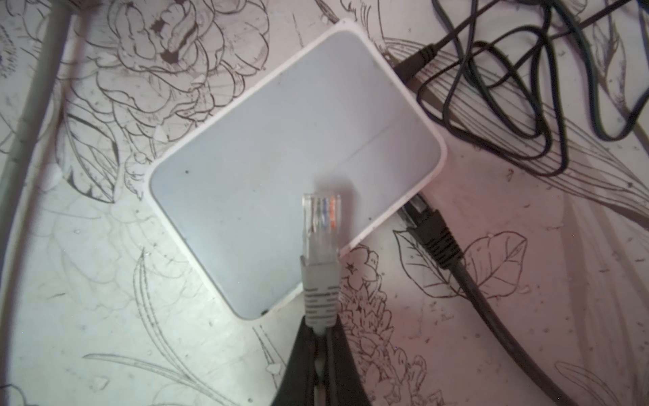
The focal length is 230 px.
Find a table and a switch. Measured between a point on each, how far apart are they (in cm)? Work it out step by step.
Table: at (105, 281), depth ≈ 10.2 cm
Switch: at (281, 140), depth ≈ 9.0 cm
Difference in the image plane ≈ 9.7 cm
Depth difference = 10.2 - 9.0 = 1.2 cm
Straight-line distance = √(difference in the image plane² + depth difference²) = √(9.7² + 1.2²) = 9.8 cm
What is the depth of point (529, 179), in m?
0.114
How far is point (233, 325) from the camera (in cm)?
10.3
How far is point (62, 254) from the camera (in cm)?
10.1
